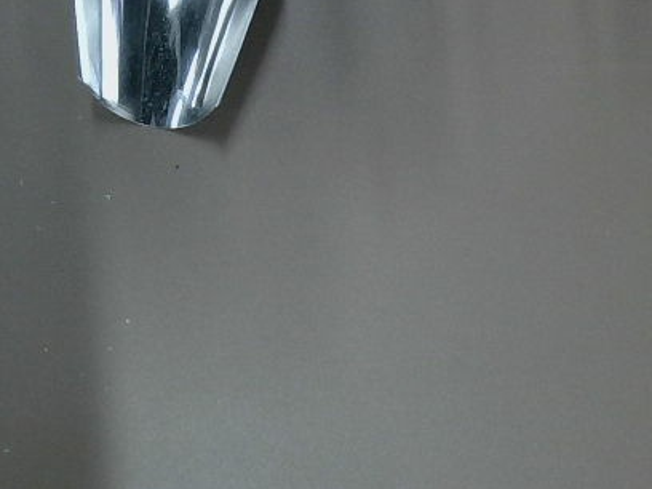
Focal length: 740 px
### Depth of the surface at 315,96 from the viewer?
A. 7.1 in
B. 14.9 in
B

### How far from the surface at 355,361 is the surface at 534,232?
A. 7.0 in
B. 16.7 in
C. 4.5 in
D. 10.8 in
C

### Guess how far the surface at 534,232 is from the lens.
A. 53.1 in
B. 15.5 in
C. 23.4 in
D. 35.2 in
B

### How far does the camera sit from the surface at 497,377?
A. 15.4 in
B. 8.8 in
A

